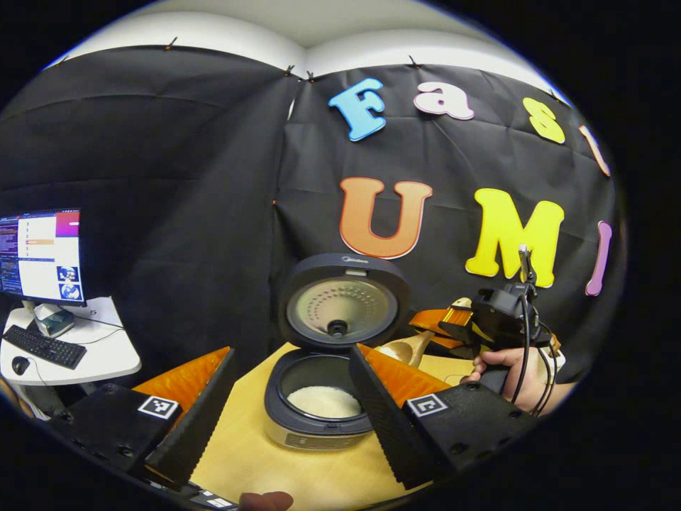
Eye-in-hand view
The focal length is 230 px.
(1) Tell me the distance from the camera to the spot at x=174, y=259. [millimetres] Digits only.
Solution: 632
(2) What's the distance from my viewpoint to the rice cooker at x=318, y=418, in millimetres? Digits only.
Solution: 247
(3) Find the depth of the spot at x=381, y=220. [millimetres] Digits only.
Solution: 745
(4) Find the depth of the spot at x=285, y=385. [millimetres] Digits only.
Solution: 327
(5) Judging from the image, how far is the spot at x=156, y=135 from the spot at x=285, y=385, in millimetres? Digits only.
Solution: 924
